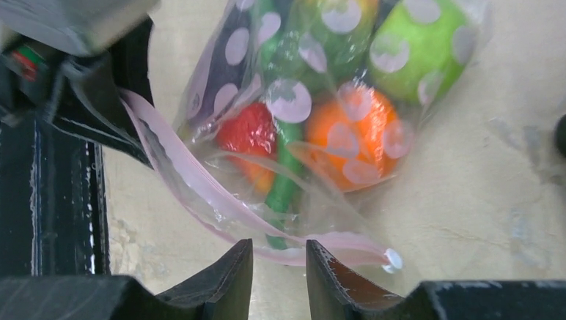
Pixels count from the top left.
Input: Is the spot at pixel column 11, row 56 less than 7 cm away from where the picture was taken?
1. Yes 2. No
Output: 2
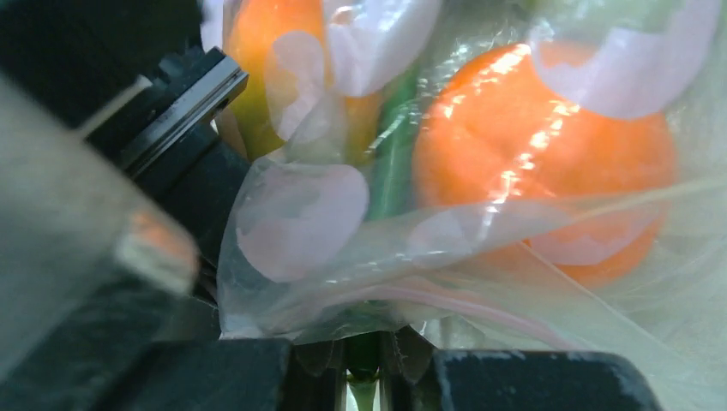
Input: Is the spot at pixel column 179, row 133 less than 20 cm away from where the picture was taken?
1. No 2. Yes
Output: 2
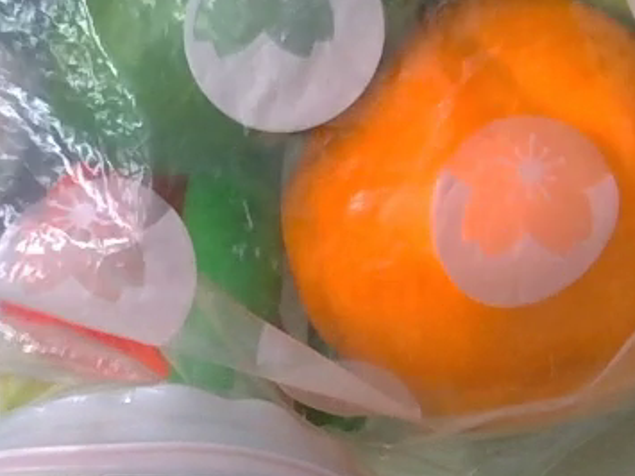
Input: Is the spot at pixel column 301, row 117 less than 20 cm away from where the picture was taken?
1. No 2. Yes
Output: 2
